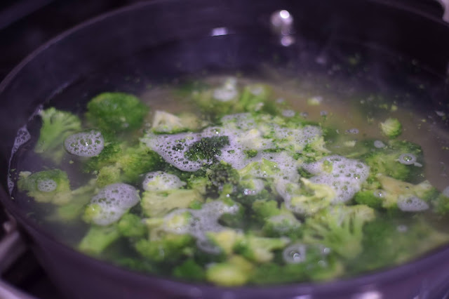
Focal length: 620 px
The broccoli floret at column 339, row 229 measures 4 cm across.
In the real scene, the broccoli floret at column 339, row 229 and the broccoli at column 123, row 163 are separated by 12 cm, point to point.
